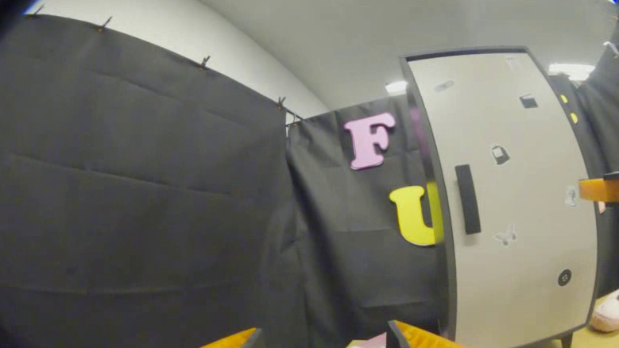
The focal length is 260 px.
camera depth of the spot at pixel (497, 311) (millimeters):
337
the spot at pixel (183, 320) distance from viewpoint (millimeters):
619
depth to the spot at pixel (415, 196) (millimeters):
1120
